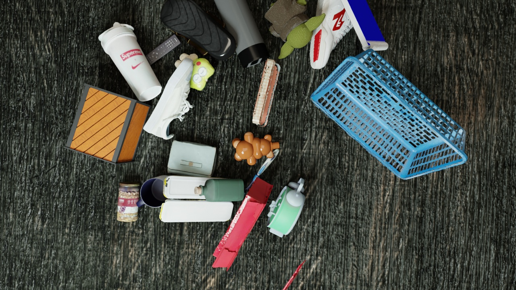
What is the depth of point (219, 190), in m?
0.960
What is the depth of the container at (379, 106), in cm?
95.7
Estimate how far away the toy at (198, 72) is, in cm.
105.0
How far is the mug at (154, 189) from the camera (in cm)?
102.6
